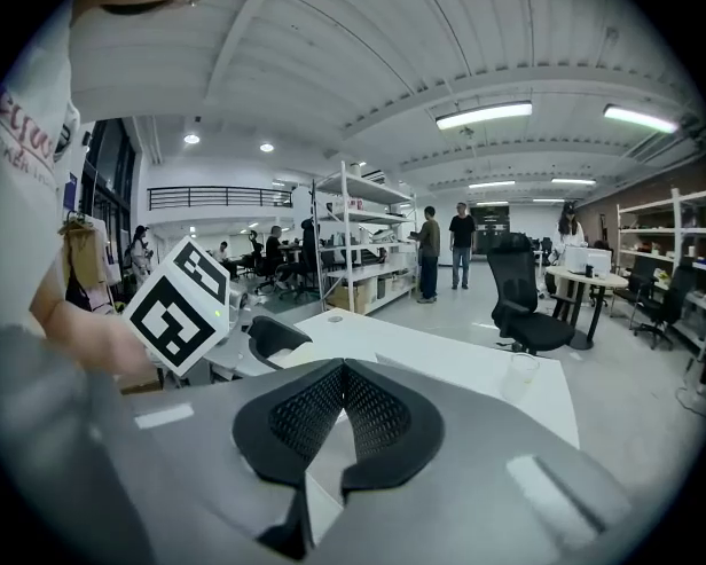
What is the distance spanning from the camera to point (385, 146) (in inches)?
95.16

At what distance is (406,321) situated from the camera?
202.4 centimetres

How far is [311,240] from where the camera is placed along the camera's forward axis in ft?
7.157

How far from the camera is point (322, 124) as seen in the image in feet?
5.604

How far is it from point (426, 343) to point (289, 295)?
235.3cm

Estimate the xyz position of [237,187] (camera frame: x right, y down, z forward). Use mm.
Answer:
(-4112, -3409, 5013)

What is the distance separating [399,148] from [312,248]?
7.596ft

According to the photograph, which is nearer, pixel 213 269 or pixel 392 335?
pixel 213 269

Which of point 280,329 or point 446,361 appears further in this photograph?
point 446,361

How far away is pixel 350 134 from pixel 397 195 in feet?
3.452

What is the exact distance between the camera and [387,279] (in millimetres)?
2310

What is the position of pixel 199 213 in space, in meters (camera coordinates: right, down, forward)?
(-5.103, -2.294, 4.382)

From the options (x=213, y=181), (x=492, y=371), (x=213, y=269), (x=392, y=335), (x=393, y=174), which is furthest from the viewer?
(x=213, y=181)

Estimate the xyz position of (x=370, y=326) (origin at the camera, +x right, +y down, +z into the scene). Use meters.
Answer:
(0.054, 0.131, 0.510)

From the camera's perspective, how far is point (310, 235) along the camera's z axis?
2.207 meters

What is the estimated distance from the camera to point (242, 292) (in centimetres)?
15.1

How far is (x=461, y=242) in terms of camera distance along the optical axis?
2.759 metres

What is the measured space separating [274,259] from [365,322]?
2.425 metres

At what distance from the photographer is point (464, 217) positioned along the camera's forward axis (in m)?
2.616

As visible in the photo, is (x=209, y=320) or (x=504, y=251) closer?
(x=209, y=320)

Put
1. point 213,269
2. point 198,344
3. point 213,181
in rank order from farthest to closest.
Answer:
point 213,181, point 213,269, point 198,344

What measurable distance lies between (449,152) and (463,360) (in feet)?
11.931

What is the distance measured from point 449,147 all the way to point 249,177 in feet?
21.310
